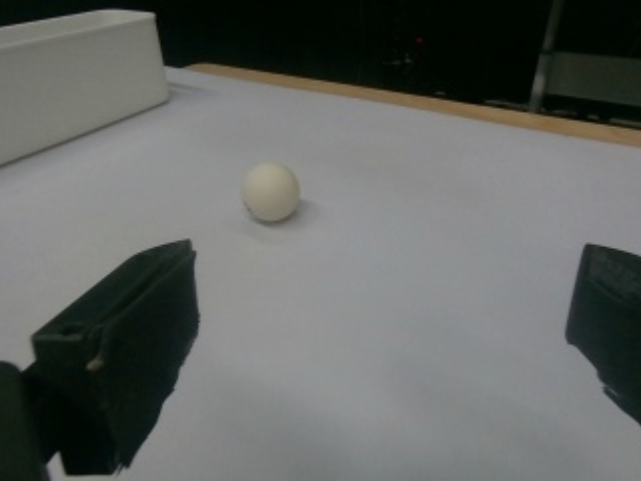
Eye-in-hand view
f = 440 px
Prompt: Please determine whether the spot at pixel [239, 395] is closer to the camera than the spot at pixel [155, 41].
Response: yep

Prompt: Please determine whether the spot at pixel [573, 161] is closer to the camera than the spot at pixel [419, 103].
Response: yep

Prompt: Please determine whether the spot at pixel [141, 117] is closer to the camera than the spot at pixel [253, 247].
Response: nope

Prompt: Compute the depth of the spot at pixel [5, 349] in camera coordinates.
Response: 0.228 m

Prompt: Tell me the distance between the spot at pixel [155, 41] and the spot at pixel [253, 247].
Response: 0.329 m

